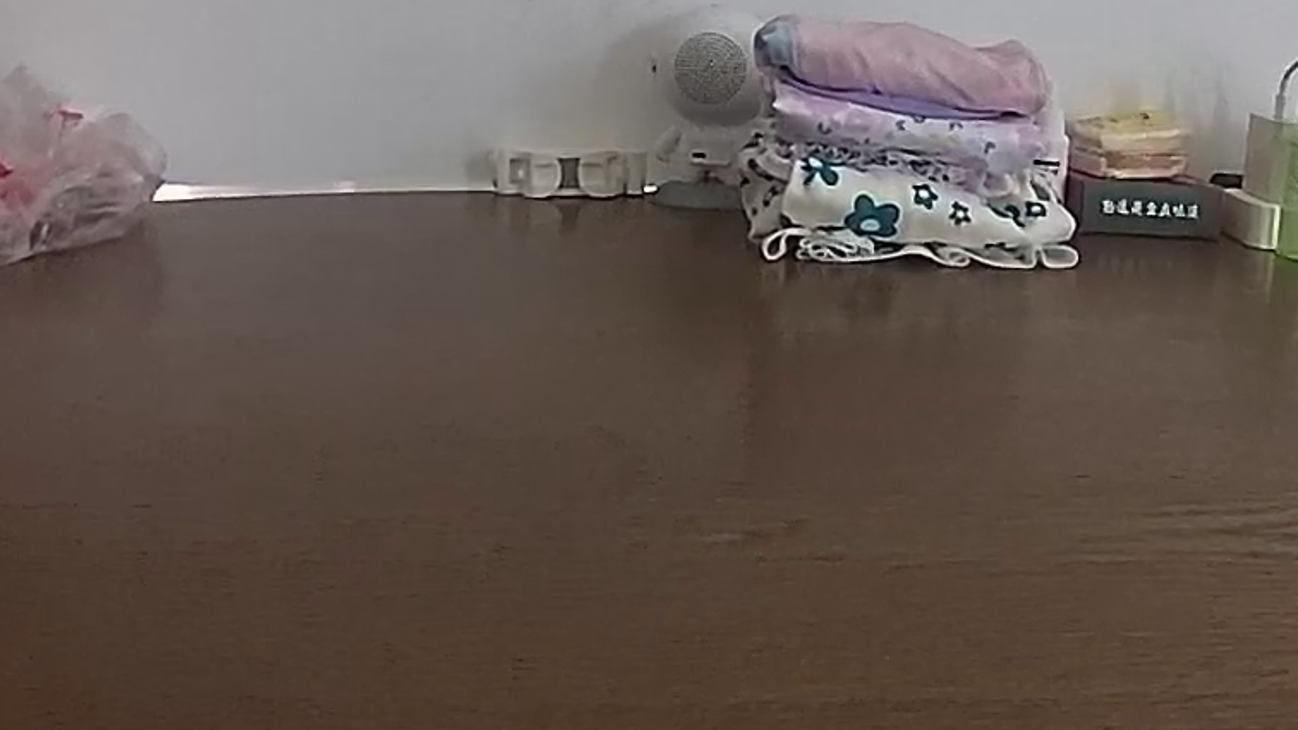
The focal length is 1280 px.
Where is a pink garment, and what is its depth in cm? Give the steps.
Pixel: (895, 64)
Opposite edges: (757, 45), (1049, 87)
Apparent size = sqrt((1049 - 757)**2 + (87 - 45)**2) = 295 px
Real size ~ 15.8 cm
Distance = focal length * real size / apparent size = 1280 * 15.8 / 295 = 68.6 cm
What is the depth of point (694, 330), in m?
0.529
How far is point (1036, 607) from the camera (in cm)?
31.0
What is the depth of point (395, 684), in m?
0.267
